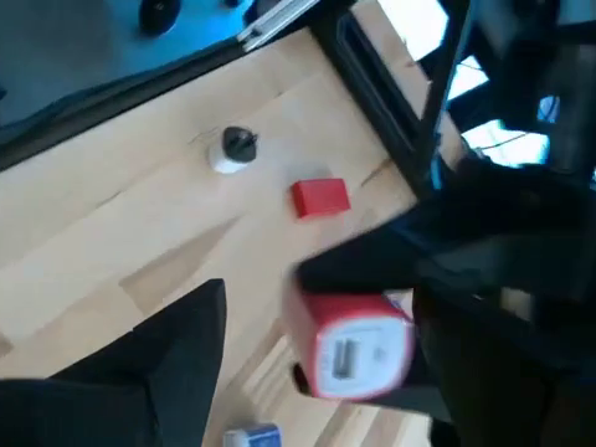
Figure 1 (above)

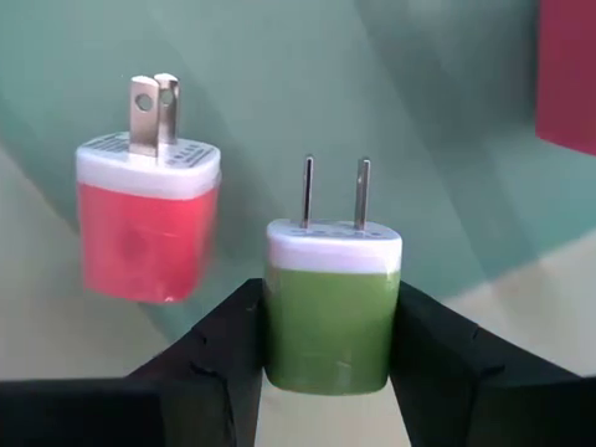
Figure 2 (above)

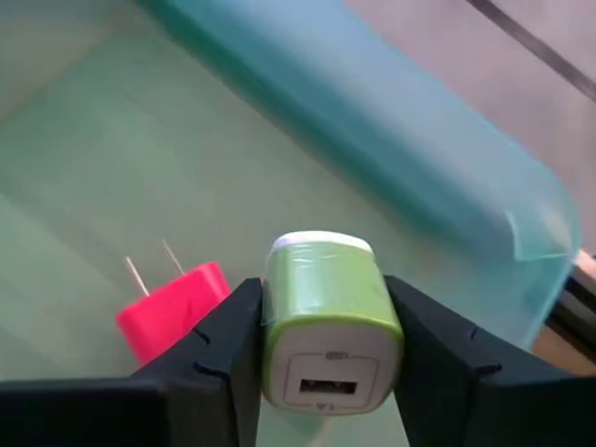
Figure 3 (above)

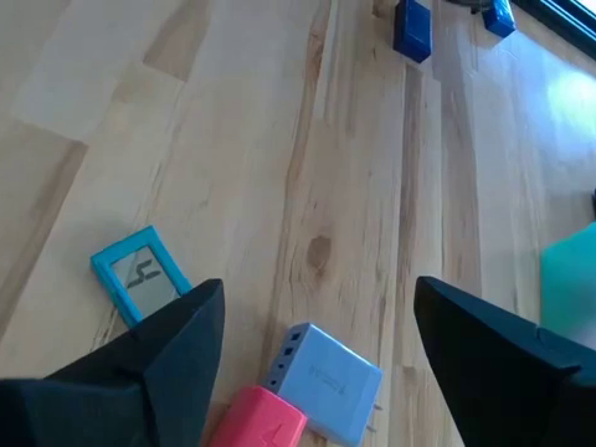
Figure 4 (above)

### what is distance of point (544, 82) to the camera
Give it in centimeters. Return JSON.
{"result_cm": 50.7}

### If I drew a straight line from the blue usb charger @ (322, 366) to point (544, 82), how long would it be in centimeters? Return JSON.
{"result_cm": 48.6}

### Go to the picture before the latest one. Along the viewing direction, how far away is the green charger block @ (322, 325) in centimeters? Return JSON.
{"result_cm": 7.9}

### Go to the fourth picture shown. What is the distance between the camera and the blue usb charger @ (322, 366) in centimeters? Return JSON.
{"result_cm": 21.8}

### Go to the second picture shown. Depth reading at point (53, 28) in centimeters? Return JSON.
{"result_cm": 9.9}

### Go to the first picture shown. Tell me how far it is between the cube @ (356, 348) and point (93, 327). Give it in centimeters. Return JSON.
{"result_cm": 22.2}

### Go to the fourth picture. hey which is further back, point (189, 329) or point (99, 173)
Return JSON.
{"result": "point (99, 173)"}

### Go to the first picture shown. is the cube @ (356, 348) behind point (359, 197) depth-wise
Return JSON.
{"result": false}

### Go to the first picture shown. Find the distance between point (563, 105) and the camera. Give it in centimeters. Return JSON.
{"result_cm": 12.3}

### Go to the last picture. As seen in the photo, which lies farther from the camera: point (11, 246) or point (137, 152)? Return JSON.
{"result": "point (137, 152)"}

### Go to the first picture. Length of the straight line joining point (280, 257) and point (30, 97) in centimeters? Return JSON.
{"result_cm": 22.8}

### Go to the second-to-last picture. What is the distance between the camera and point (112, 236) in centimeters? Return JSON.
{"result_cm": 14.3}

